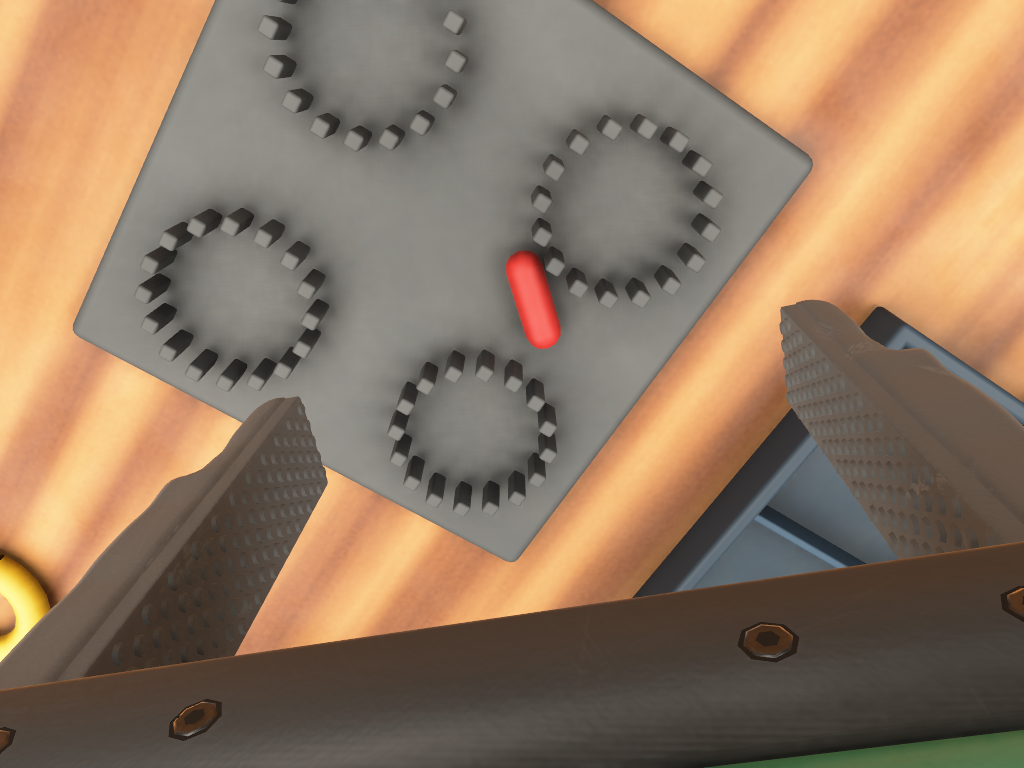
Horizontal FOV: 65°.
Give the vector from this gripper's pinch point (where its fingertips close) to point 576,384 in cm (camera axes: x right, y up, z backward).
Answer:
(1.6, 0.3, -9.2)

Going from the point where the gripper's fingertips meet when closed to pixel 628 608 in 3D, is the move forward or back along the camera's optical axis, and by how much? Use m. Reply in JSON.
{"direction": "back", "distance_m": 0.113}

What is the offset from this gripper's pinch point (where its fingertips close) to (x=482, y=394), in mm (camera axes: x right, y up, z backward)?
(-17, 0, -93)

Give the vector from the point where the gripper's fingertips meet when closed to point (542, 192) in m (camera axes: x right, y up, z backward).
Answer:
(0.002, 0.061, -0.053)

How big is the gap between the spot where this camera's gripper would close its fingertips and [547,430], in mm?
82

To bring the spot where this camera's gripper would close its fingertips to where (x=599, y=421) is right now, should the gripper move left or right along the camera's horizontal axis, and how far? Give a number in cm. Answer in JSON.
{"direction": "right", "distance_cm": 2.4}

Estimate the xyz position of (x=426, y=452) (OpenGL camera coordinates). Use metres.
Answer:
(-0.031, -0.025, -0.288)

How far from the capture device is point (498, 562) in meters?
0.32

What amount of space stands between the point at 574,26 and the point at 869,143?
0.334ft

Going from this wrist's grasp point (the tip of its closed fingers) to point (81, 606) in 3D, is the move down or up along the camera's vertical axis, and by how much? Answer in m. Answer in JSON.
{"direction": "down", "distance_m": 0.029}

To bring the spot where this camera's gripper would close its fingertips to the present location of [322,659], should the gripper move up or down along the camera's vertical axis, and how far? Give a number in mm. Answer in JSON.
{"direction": "down", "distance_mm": 22}

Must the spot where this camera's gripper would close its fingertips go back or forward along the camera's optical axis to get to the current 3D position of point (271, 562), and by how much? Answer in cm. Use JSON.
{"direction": "back", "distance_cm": 2.7}

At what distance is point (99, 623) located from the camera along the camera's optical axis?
0.11 m

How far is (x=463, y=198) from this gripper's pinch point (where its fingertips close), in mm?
94

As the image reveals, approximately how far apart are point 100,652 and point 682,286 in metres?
0.20

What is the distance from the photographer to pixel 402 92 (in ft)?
0.79

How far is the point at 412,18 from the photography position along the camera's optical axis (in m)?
0.23

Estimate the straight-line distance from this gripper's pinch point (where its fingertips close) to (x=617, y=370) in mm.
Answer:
95

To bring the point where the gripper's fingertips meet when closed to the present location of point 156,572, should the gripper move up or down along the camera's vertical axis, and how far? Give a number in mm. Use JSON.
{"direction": "down", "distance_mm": 25}

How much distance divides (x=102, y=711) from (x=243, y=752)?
0.73 inches
